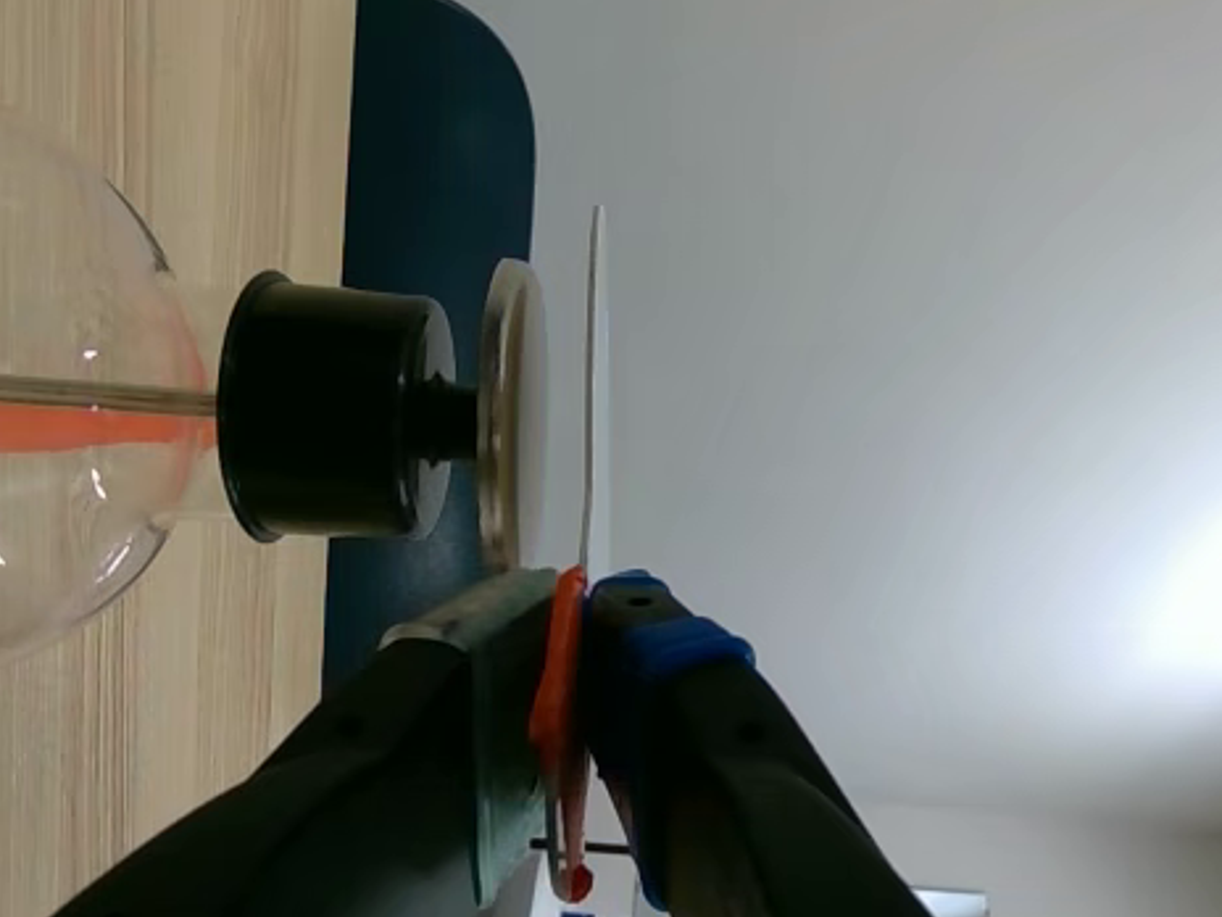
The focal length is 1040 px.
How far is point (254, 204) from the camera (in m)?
0.414
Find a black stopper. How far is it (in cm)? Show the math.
Pixel: (348, 420)
Edge pixels: (346, 291), (346, 533)
Apparent size = 533 − 291 = 242 px
Physical size ≈ 3.4 cm
Distance = focal length × physical size / apparent size = 1040 × 3.4 / 242 = 14.6 cm
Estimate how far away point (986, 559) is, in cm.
164.3
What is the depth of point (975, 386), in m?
1.322
